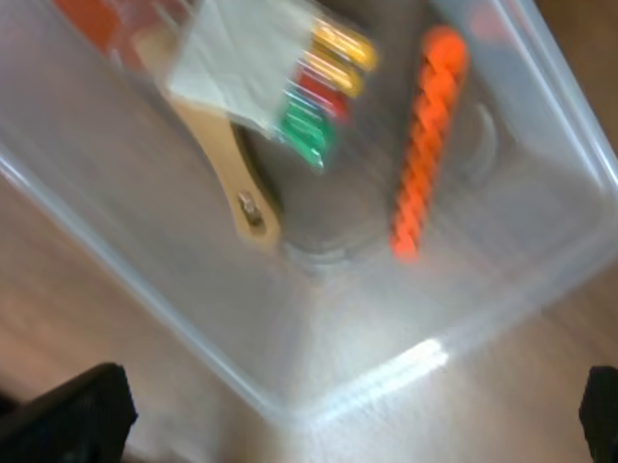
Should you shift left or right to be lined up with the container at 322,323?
left

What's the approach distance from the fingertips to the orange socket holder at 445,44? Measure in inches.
6.9 inches

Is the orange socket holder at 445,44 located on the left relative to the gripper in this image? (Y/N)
N

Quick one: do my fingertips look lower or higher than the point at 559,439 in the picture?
higher

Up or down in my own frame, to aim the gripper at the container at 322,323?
down

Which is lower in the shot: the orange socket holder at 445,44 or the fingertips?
the fingertips

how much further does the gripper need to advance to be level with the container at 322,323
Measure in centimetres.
19.2 centimetres

